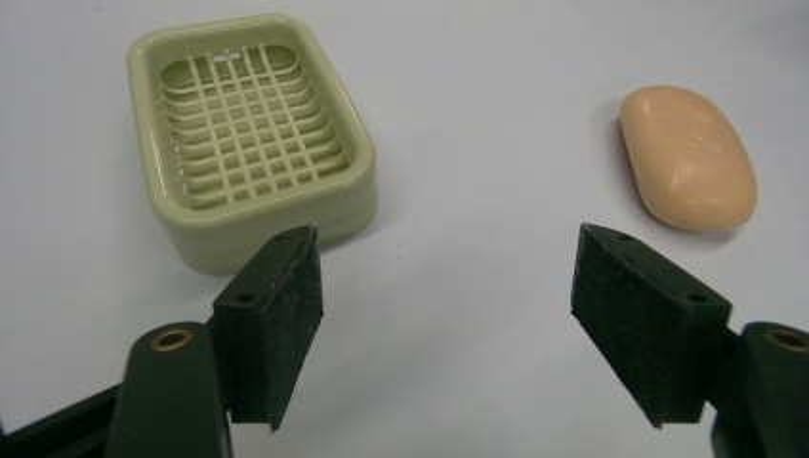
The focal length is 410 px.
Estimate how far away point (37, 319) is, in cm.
14.7
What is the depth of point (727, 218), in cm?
18.1
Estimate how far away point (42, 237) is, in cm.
16.4
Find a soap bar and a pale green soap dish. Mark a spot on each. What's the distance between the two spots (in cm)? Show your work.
Soap bar: pixel (691, 166), depth ≈ 18.7 cm
Pale green soap dish: pixel (260, 155), depth ≈ 17.6 cm
Offset across the image ≈ 19.2 cm
Depth offset = 18.7 - 17.6 = 1.1 cm
Straight-line distance = √(offset across the image² + depth offset²) = √(19.2² + 1.1²) = 19.2 cm
